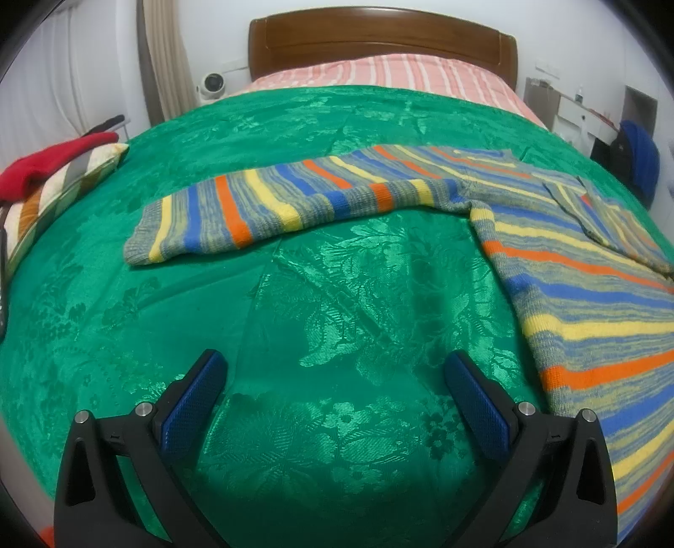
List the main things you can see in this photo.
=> A bed with a green cover, a striped knitted garment, a wooden headboard, a pink striped cloth, a red cloth, curtains and two gripper jaws are in view.
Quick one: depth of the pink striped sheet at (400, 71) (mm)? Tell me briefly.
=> Roughly 1026 mm.
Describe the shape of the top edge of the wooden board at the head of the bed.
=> Gently curved, like a low arch
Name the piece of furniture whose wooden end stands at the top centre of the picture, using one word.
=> Bed
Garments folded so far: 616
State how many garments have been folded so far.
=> So far, 616 garments have been folded.
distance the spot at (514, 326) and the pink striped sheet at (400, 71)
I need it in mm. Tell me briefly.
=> Approximately 1468 mm.
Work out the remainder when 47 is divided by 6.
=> The remainder is 5
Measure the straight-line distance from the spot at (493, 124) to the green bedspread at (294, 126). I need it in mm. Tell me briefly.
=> Straight line: 466 mm.
